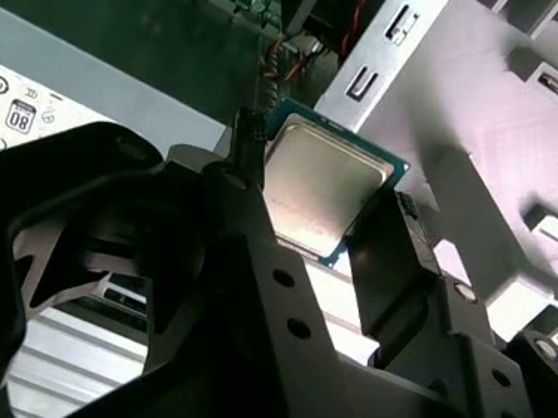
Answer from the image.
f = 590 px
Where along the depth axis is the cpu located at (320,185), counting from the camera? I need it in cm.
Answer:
14.8 centimetres
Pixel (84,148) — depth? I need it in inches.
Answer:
4.0 inches
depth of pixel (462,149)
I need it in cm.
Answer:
38.8 centimetres
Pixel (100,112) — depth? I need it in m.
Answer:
0.212 metres
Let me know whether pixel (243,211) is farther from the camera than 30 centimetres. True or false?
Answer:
false
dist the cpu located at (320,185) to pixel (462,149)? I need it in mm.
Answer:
266 millimetres
